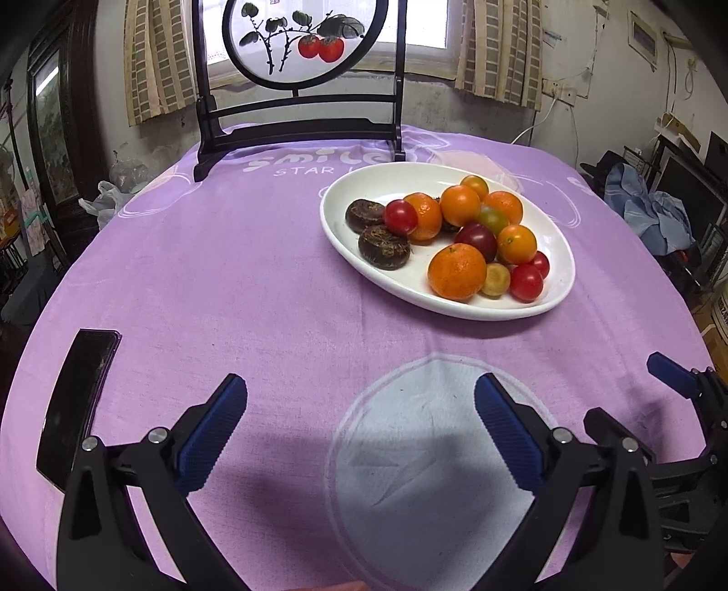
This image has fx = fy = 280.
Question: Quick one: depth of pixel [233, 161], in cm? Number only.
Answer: 43.0

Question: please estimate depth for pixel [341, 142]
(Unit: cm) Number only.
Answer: 45.8

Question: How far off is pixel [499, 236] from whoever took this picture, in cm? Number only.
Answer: 20.4

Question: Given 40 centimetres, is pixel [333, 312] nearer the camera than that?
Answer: yep

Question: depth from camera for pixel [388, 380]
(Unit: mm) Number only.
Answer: 171

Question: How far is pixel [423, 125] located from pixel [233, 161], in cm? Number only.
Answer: 82.4

